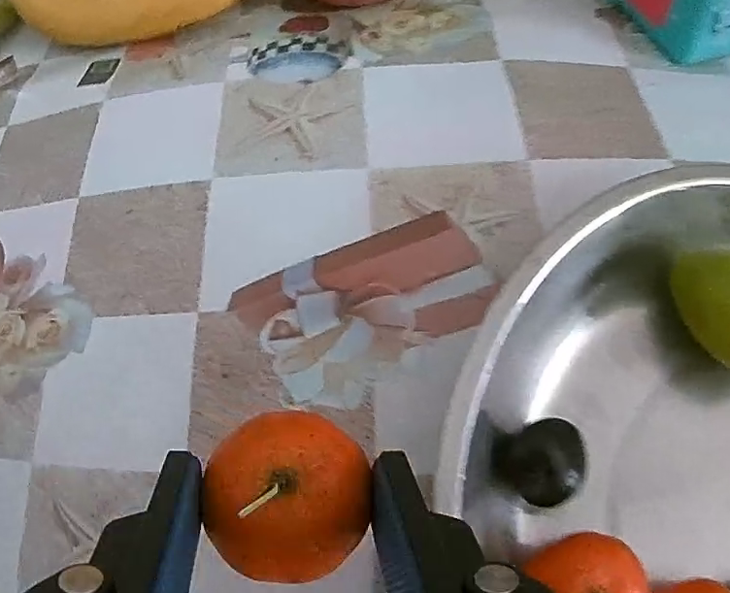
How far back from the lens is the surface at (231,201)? Roughly 238 mm.
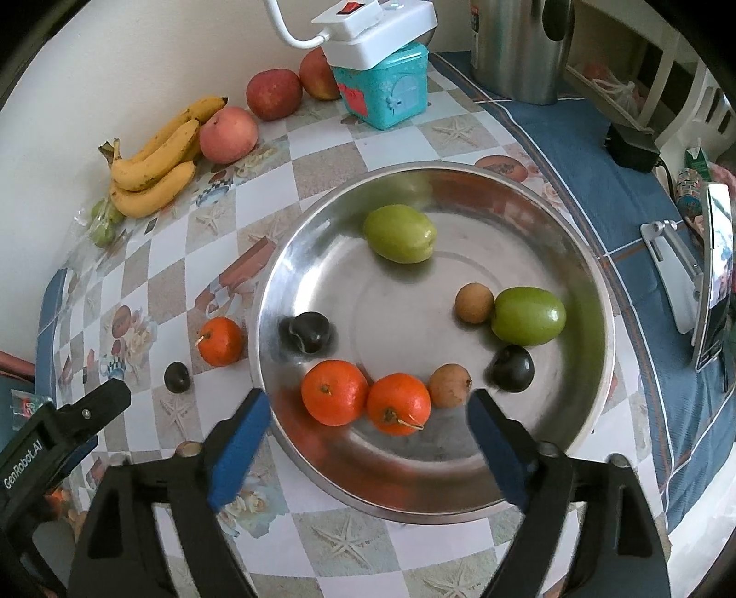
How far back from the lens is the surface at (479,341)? Roughly 174 mm.
